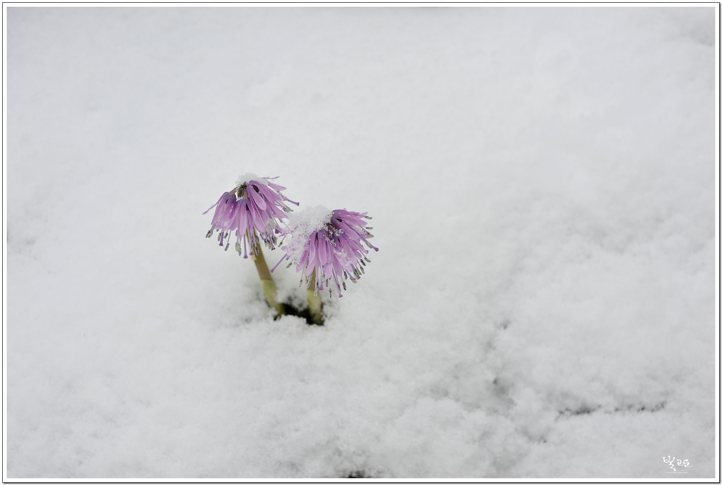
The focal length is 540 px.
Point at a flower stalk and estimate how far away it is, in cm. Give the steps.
Location: (266, 279)
Opposite edges: (247, 233), (280, 315)
Size in pixels = √((280 − 247)² + (315 − 233)²) = 88 px
Actual size ≈ 3.7 cm
Distance from the camera = focal length × actual size ÷ size in pixels = 540 × 3.7 ÷ 88 = 22.7 cm
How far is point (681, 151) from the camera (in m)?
0.275
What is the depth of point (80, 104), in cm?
29.3
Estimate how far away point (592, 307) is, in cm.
24.6
